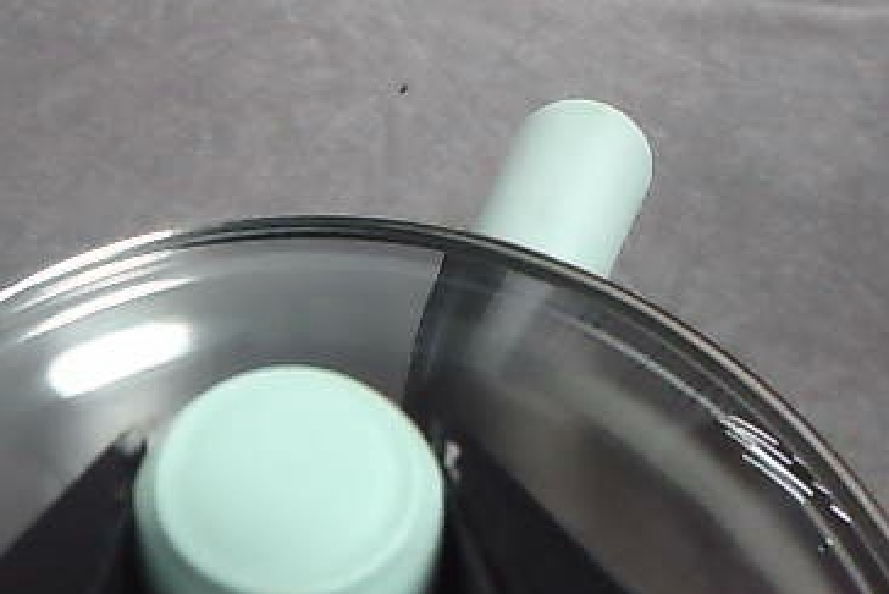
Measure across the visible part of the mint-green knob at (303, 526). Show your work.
Real size ≈ 2.7 cm
Edges: (137, 526), (440, 526)
Apparent size = 440 - 137 = 303 px
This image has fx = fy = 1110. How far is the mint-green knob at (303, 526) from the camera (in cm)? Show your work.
Depth = focal length · real size / apparent size = 1110 · 2.7 / 303 = 9.9 cm
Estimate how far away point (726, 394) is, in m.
0.164
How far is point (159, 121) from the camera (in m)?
0.440
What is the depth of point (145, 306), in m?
0.182
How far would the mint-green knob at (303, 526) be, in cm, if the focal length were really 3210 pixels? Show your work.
Depth = focal length · real size / apparent size = 3210 · 2.7 / 303 = 28.6 cm
